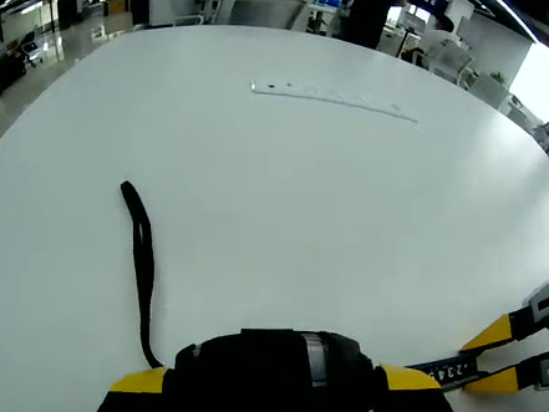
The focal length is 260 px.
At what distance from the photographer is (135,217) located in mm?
201

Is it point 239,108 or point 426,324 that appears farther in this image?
point 239,108

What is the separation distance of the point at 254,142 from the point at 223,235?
0.406ft

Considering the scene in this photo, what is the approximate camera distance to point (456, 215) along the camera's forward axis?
25.3 cm

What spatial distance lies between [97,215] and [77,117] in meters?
0.231

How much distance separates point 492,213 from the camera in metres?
0.272

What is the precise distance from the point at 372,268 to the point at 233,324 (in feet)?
0.386

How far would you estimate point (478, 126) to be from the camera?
477 millimetres

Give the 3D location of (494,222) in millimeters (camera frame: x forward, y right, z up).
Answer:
(262, 295, -11)

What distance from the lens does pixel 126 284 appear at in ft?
0.548

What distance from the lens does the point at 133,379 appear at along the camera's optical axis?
0.075 m

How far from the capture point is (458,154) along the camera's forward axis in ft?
1.142

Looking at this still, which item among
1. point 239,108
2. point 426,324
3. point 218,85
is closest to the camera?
point 426,324

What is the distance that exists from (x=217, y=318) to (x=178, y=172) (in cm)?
14.6

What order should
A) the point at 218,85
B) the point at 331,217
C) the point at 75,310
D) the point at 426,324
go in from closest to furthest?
the point at 75,310, the point at 426,324, the point at 331,217, the point at 218,85

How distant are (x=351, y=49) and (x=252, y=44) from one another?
0.300 m

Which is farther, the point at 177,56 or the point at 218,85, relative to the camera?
the point at 177,56

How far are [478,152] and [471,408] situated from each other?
0.435 metres

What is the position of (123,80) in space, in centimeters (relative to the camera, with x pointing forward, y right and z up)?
(38.5, -27.3, 23.8)

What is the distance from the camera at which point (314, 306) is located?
0.174 m

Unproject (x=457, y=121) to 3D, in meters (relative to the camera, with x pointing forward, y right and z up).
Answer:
(0.450, 0.390, 0.199)

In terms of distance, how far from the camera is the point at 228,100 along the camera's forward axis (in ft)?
1.119
